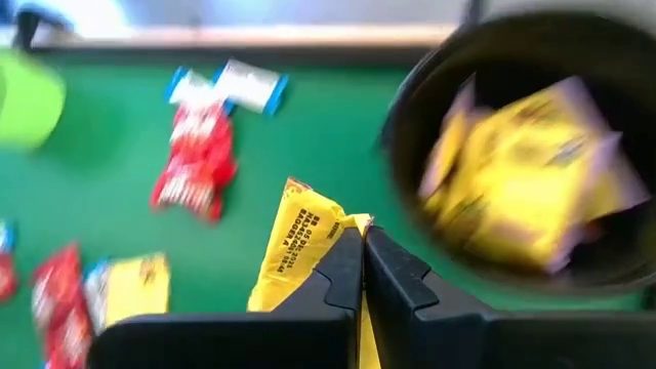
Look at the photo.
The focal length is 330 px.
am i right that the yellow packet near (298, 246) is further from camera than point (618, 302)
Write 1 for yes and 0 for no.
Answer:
0
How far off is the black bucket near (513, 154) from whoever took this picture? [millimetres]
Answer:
~196 millimetres
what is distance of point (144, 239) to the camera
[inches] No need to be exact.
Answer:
~14 inches
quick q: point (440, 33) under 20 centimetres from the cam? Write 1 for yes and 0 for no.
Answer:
0
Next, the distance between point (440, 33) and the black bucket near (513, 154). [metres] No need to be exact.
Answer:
~0.15 metres
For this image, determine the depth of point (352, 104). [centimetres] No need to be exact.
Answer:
~32 centimetres
